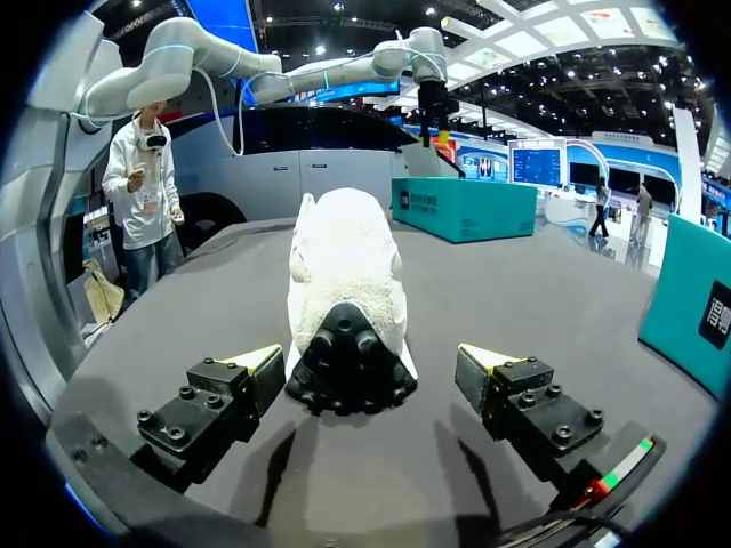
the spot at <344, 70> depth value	53.7 centimetres.
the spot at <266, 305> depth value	26.5 centimetres.
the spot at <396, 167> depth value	270.1 centimetres.
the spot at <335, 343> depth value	10.7 centimetres.
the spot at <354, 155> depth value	251.9 centimetres.
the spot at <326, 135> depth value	242.7 centimetres.
